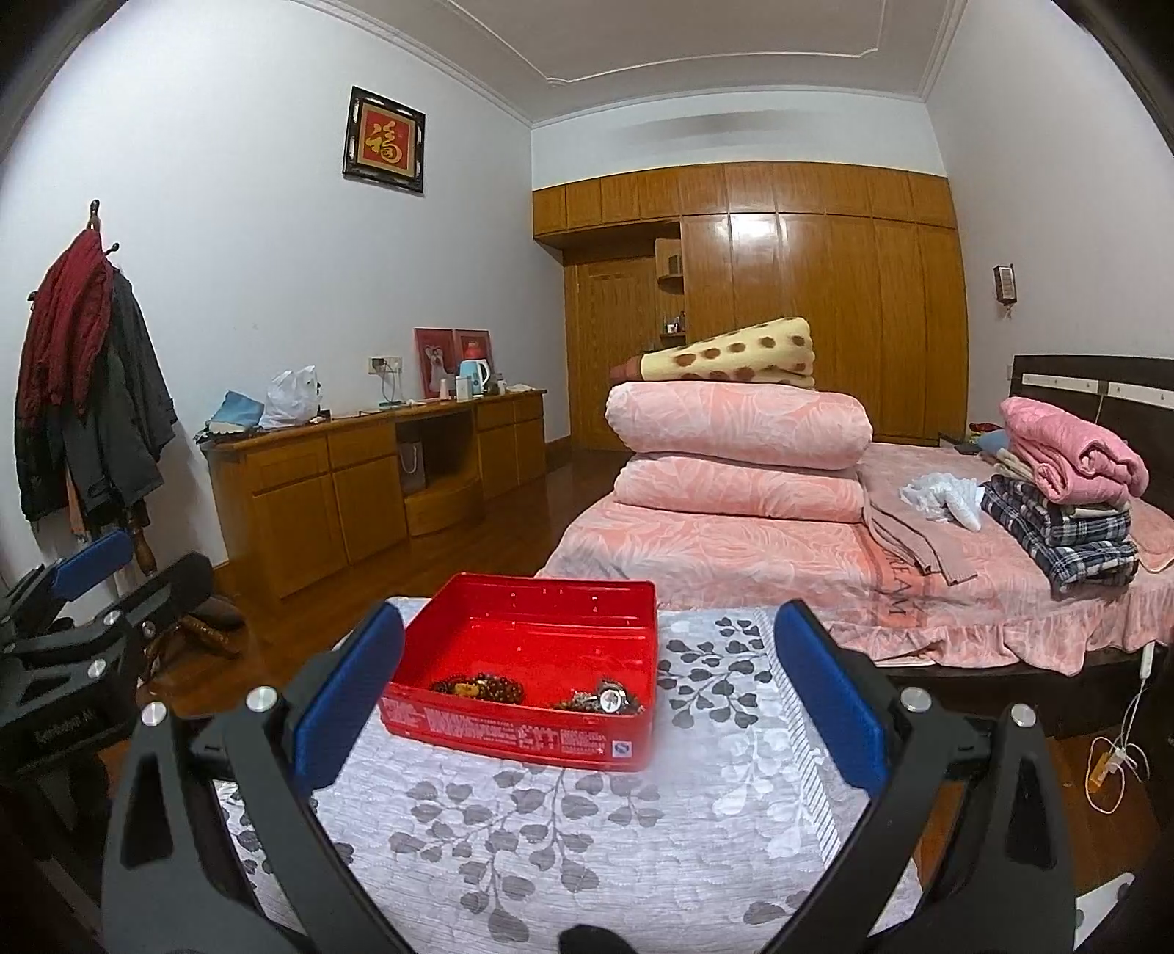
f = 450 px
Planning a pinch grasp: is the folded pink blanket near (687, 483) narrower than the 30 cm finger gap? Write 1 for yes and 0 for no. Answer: 1
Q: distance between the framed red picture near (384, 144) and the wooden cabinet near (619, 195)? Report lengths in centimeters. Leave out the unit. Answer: 199.7
